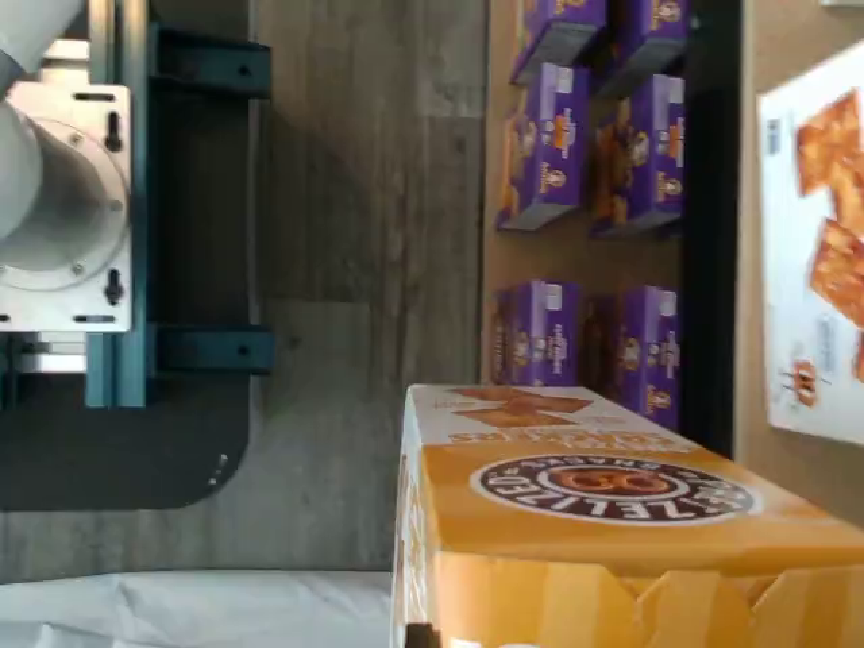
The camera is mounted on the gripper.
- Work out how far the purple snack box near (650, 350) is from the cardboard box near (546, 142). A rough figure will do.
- about 0.23 m
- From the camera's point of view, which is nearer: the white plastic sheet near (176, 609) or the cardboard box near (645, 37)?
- the cardboard box
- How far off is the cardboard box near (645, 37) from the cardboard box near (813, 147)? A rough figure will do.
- about 0.59 m
